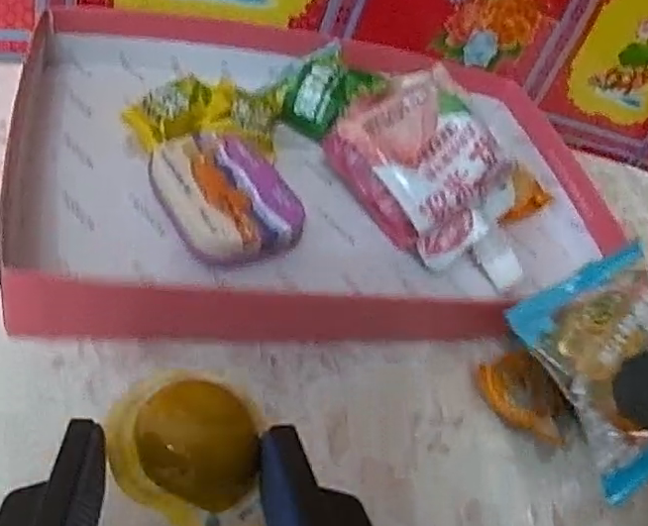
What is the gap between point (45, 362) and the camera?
0.170 metres

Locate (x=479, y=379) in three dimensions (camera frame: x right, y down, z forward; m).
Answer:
(0.061, 0.043, 0.225)

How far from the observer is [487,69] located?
1.168 feet

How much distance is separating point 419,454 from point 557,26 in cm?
27.7

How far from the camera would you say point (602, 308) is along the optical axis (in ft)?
0.532

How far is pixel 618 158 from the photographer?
1.480 ft

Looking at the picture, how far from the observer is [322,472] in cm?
18.2

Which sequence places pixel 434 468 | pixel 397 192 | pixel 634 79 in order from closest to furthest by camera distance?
pixel 434 468
pixel 397 192
pixel 634 79

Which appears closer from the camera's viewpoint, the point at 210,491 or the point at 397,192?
the point at 210,491

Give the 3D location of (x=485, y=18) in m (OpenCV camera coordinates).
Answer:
(0.100, -0.140, 0.326)

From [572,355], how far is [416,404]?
0.067 meters

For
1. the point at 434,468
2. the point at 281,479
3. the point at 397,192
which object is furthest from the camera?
the point at 397,192

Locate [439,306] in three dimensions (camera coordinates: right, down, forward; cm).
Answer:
(4.1, 1.5, 20.9)

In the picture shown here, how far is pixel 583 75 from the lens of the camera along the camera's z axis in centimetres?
37.4

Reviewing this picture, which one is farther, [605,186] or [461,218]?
[605,186]

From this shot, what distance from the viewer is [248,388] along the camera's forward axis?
0.192m

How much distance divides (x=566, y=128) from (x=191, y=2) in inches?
10.90

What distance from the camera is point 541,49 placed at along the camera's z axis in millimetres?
352

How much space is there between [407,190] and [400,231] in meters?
0.020

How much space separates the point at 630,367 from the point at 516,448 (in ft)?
0.261

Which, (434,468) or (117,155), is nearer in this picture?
(434,468)

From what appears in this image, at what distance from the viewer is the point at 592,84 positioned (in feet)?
1.247

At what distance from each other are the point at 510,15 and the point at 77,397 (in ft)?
1.015
